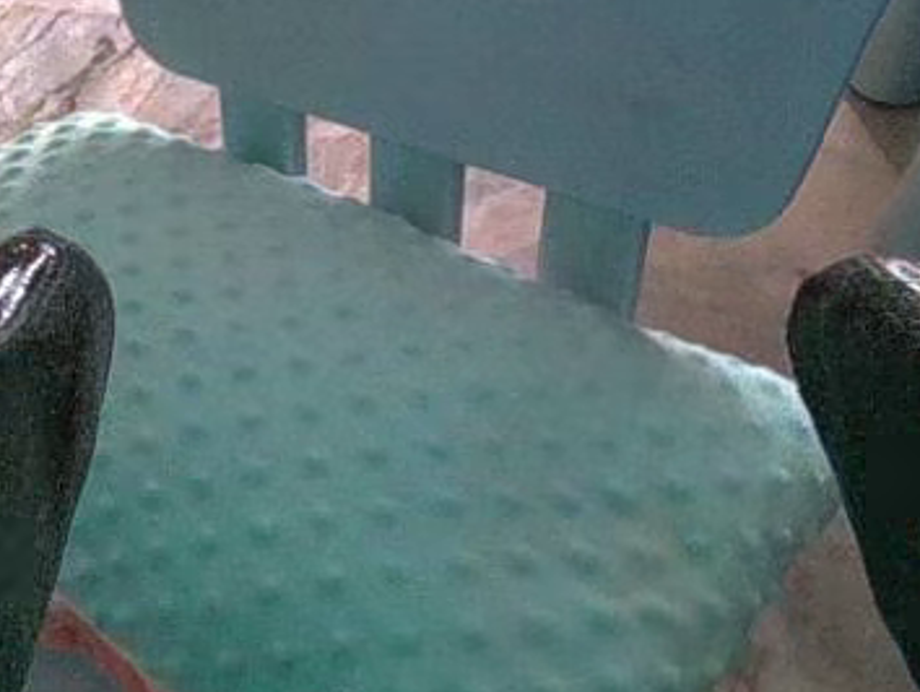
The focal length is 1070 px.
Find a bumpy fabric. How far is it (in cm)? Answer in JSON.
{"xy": [445, 532], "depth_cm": 35.5}
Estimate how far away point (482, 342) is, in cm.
41.0
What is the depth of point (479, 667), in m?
0.329
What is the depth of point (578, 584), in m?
0.345
